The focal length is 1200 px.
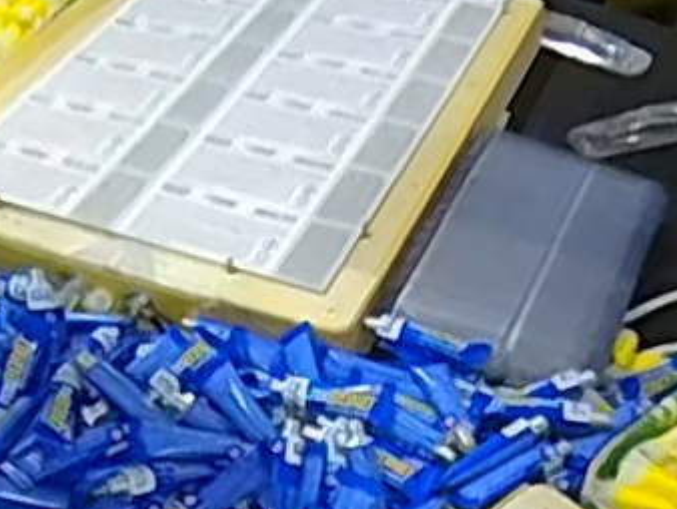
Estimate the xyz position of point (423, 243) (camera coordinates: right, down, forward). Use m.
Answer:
(0.043, -0.006, 0.613)

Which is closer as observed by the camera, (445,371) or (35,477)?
(35,477)

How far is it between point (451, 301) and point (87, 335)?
17.5cm

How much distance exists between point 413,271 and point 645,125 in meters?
0.226

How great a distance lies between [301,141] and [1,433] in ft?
0.870

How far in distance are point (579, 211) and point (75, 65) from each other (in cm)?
32.8

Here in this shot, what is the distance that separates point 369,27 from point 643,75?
0.187 m

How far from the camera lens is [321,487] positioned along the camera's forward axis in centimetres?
49.3

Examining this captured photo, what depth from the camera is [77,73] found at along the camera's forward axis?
0.744m

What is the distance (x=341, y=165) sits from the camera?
661mm

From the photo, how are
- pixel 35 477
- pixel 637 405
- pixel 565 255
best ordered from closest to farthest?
pixel 35 477 → pixel 637 405 → pixel 565 255

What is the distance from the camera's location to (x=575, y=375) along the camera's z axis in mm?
550

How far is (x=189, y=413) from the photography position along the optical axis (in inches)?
20.35

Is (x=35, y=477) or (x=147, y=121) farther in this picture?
(x=147, y=121)

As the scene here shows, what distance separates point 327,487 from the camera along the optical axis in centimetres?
49.3

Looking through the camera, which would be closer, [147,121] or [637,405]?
[637,405]

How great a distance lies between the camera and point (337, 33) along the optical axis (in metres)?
0.776

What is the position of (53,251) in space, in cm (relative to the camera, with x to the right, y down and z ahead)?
(-14.8, -0.2, 61.9)

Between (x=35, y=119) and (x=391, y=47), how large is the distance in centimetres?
22.5

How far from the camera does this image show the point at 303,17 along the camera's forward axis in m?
0.791

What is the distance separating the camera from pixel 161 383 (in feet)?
1.734

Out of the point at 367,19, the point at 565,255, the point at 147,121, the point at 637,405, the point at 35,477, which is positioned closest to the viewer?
the point at 35,477

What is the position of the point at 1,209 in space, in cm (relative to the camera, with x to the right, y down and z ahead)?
(-18.1, -2.4, 63.7)
